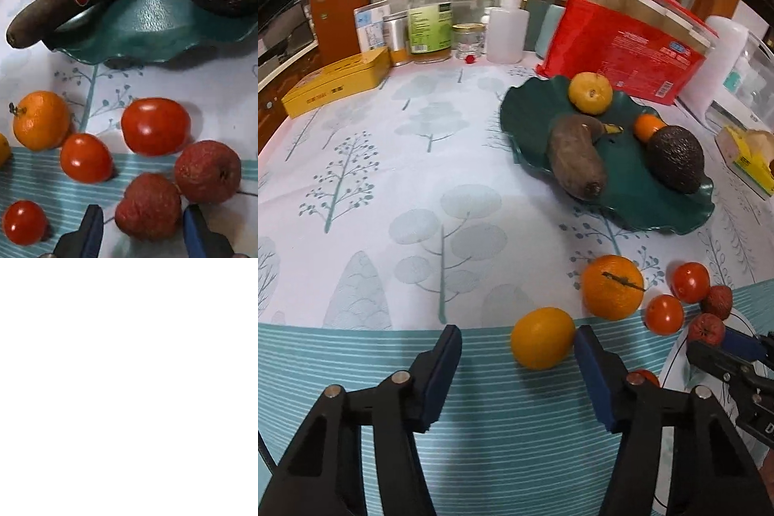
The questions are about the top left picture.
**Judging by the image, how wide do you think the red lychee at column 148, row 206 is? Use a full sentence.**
The red lychee at column 148, row 206 is approximately 3.0 centimeters in width.

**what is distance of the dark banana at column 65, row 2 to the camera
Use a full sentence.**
The estimated depth of the dark banana at column 65, row 2 from the camera is 16.5 centimeters.

